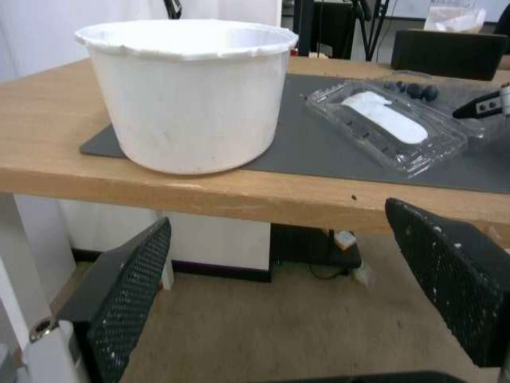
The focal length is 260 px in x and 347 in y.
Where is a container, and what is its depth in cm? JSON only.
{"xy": [192, 88], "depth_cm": 20.0}
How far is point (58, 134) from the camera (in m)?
0.311
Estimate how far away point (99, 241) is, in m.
1.212
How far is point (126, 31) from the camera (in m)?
0.315
